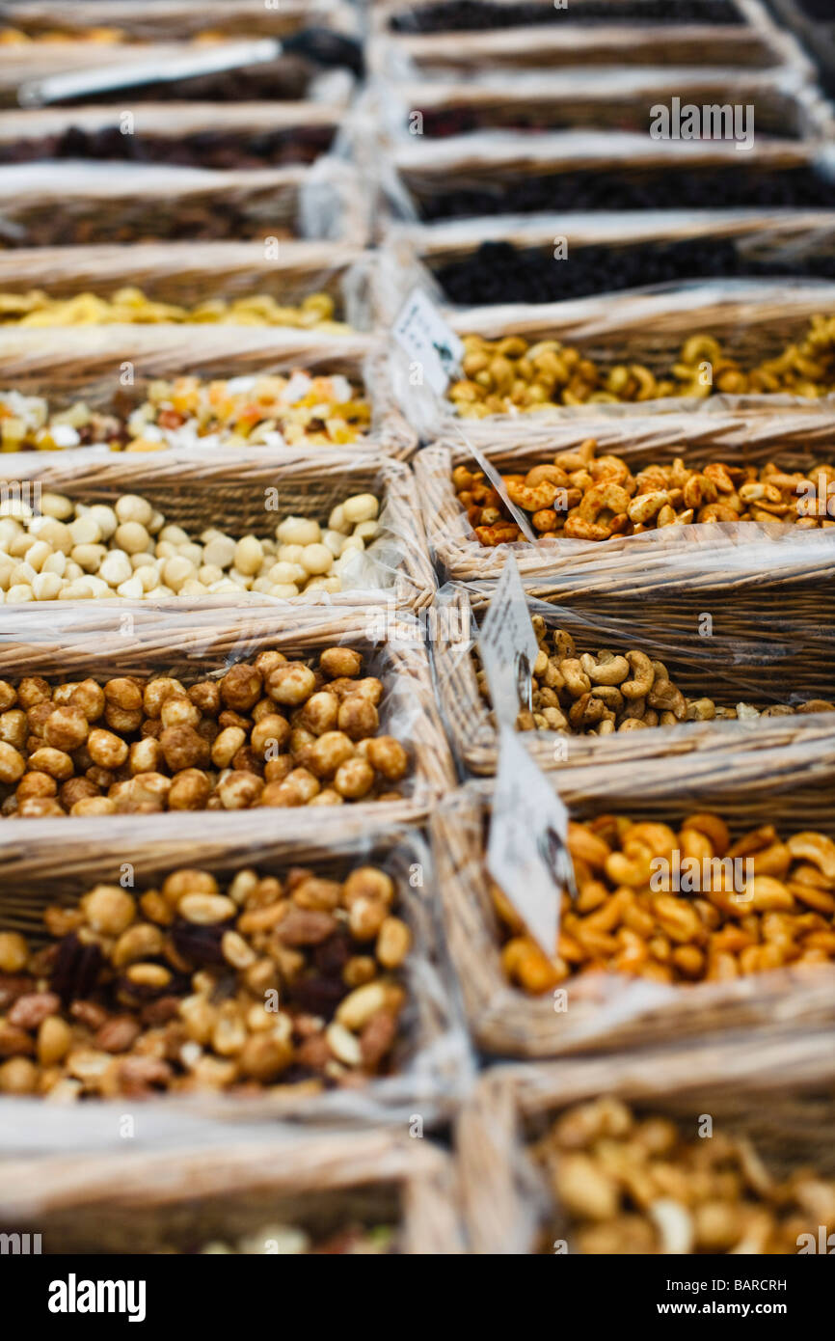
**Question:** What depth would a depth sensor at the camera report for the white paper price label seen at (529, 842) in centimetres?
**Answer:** 47.4

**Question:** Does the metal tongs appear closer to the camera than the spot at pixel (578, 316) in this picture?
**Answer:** nope

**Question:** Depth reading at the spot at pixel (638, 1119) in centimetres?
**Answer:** 43.2

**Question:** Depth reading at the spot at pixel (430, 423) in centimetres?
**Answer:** 68.8

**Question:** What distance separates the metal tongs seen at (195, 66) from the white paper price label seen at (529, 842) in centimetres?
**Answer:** 83.3

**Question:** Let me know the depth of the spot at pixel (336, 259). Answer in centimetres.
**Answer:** 84.3

